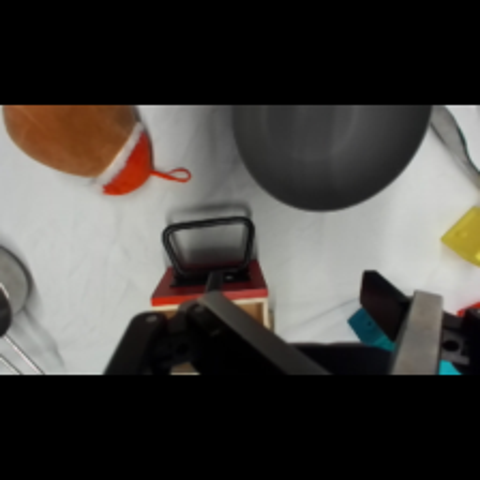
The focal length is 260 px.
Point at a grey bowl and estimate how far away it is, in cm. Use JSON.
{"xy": [326, 151], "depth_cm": 29.4}
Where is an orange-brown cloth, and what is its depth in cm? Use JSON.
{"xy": [80, 138], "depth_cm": 21.1}
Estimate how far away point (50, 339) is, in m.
0.372
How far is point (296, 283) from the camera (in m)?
0.361
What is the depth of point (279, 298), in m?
0.369
